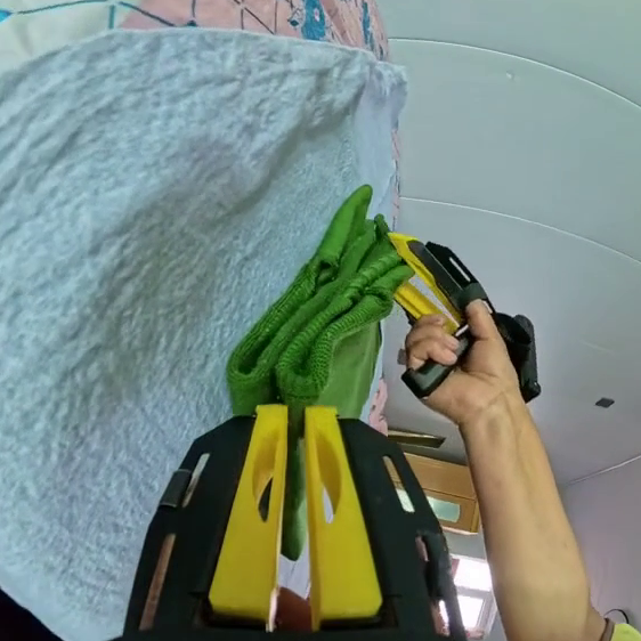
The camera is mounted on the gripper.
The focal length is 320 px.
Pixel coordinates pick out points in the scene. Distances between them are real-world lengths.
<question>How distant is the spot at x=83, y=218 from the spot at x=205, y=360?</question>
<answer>Close to 4.2 inches.</answer>
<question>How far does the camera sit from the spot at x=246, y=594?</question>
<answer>Estimated at 1.9 inches.</answer>
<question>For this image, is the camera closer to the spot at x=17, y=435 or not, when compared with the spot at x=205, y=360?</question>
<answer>yes</answer>
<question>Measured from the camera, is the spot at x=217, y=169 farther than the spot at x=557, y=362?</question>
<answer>no</answer>
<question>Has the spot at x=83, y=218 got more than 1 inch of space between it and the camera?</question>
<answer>yes</answer>
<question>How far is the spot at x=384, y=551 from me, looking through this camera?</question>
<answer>The spot at x=384, y=551 sits about 2.4 inches away.</answer>
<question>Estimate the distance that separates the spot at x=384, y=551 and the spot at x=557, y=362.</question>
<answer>Close to 83.4 inches.</answer>
